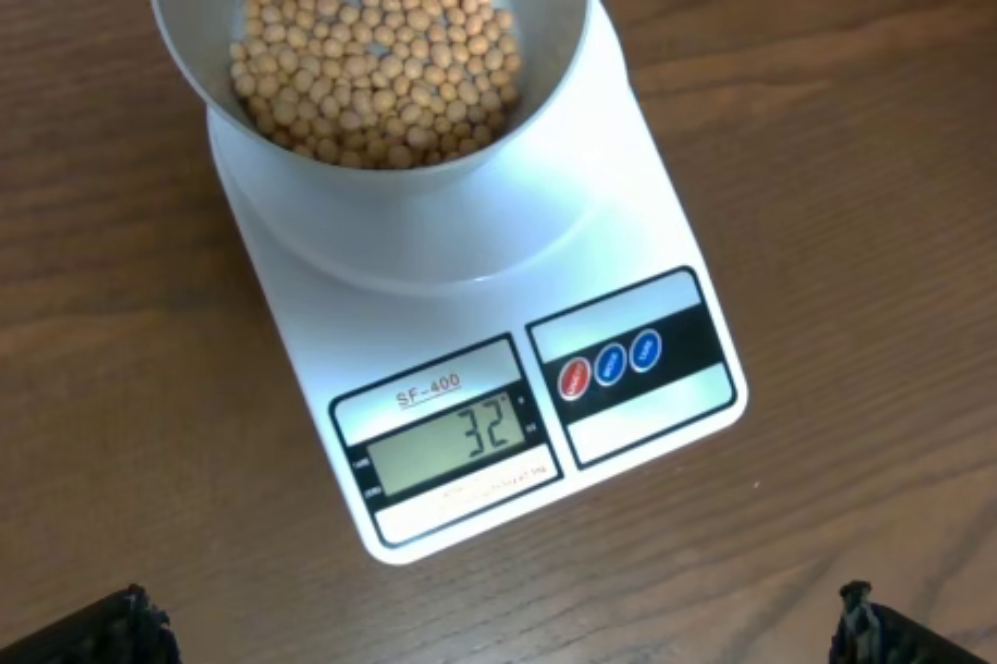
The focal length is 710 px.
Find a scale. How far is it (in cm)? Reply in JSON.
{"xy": [488, 290], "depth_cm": 24.8}
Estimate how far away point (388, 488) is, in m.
0.24
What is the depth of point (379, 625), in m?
0.25
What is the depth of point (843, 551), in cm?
28.2
